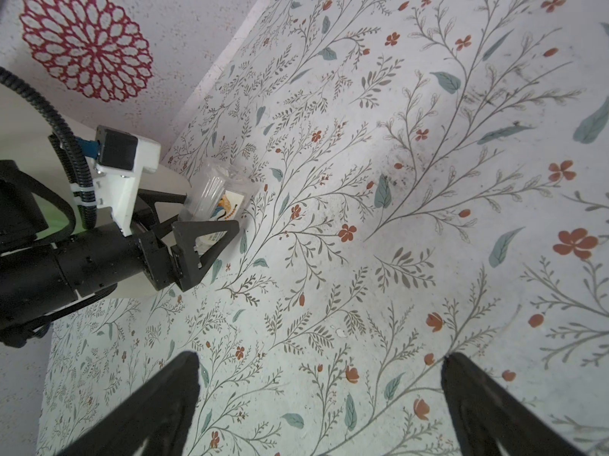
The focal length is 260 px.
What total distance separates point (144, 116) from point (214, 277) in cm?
41.8

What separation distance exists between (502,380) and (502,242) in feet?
0.274

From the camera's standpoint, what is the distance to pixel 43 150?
30.5 cm

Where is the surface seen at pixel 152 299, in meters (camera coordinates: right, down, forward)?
(-0.257, 0.113, 0.459)

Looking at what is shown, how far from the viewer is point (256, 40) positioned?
46.3 centimetres

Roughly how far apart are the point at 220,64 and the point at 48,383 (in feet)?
2.668

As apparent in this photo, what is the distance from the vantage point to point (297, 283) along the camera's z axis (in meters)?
0.274

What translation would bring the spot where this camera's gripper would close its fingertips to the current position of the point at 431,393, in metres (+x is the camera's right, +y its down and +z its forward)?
(0.084, 0.061, 0.081)

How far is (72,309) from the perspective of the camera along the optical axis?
261 millimetres

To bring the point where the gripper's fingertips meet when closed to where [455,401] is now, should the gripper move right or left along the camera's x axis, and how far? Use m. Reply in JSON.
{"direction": "right", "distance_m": 0.045}

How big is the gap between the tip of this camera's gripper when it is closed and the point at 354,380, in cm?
14.1

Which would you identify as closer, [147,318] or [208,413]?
[208,413]

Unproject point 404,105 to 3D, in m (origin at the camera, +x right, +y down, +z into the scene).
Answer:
(0.100, -0.114, 0.243)

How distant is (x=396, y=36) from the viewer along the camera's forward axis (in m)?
0.269

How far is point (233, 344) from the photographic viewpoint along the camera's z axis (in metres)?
0.311

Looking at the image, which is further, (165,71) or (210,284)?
(165,71)

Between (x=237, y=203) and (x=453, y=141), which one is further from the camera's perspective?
(x=237, y=203)

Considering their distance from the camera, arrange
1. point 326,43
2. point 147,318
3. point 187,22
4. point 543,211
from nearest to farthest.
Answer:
1. point 543,211
2. point 326,43
3. point 147,318
4. point 187,22

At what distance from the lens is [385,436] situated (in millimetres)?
188

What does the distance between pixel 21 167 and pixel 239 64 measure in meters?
0.345

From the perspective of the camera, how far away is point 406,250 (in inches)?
8.24

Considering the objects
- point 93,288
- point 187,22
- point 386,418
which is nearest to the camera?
point 386,418

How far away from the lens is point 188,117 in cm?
56.7

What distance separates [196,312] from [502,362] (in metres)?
0.351

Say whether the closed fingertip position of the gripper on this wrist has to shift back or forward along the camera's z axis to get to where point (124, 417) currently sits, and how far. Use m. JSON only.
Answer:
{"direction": "back", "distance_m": 0.028}

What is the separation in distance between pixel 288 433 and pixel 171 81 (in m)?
0.616

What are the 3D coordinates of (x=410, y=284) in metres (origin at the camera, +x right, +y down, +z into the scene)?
(0.086, 0.043, 0.201)
